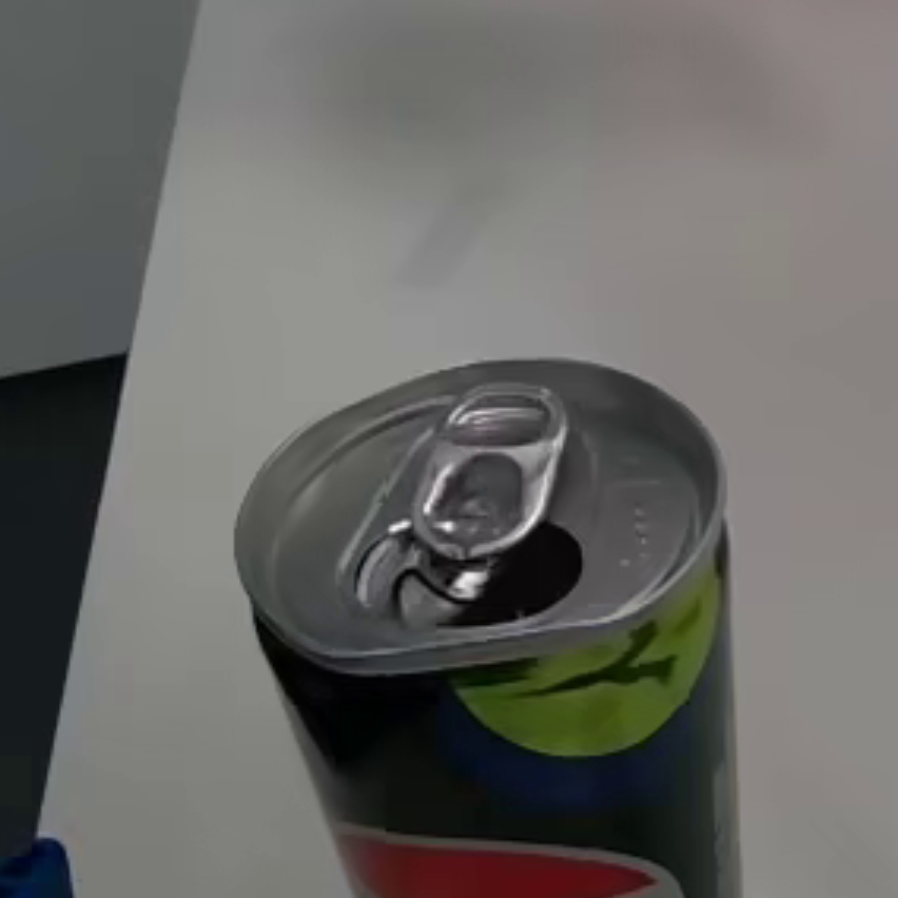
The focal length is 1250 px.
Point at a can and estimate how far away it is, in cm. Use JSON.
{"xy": [504, 662], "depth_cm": 11.3}
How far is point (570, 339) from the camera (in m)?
0.351
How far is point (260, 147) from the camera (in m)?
0.494
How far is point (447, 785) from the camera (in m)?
0.121
